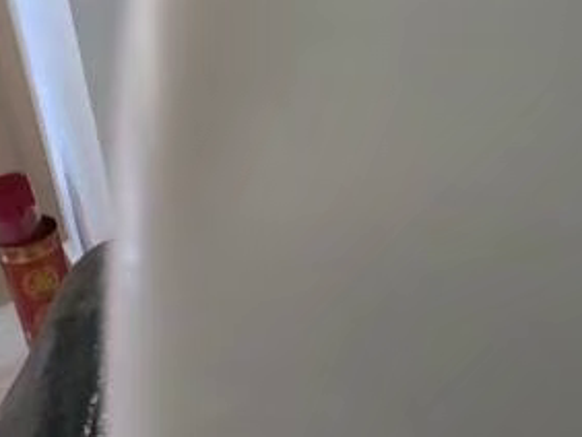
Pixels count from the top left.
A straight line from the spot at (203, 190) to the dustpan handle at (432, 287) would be 1.9 cm long.
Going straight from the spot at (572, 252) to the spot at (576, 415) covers 1.2 cm.
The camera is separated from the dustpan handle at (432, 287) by 6.3 cm.
